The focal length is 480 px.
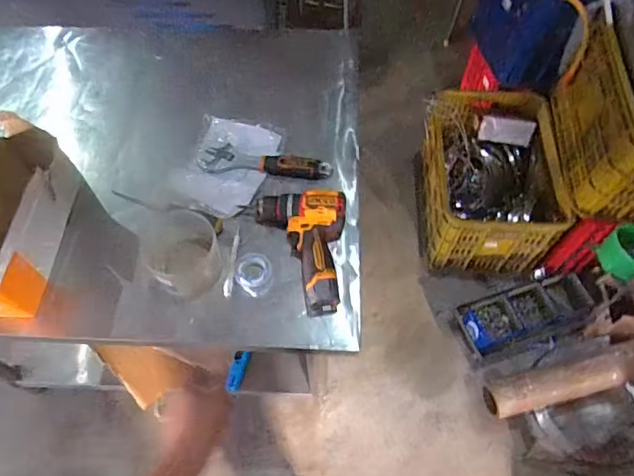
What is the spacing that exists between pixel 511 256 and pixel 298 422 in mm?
800

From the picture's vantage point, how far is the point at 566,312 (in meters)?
1.424

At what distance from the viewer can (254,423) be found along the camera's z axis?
1334mm

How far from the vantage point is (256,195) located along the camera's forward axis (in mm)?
893

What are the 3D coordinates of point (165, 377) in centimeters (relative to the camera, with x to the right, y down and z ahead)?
(-40.2, 37.0, 127.4)

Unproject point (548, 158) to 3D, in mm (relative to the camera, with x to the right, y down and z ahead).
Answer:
(692, -239, 1469)

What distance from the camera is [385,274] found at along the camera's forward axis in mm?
1588

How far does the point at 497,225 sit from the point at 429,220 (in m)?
0.219

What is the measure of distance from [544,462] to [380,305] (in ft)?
1.970

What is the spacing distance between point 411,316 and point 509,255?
13.64 inches

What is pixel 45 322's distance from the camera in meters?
0.808

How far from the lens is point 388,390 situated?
1415 mm

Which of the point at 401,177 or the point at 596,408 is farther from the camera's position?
the point at 401,177

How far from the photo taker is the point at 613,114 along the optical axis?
47.20 inches

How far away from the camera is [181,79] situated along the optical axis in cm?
107.3

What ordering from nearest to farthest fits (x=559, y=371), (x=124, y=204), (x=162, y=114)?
(x=124, y=204), (x=162, y=114), (x=559, y=371)

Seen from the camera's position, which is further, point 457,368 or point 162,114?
point 457,368

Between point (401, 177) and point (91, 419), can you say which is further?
point (401, 177)

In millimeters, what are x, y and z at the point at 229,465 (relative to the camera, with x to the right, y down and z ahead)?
(-232, 604, 1279)

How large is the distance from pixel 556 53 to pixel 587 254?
0.605 meters

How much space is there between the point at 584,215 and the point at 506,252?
23.9 centimetres

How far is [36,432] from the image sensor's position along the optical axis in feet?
4.403

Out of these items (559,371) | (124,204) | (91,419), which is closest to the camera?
(124,204)
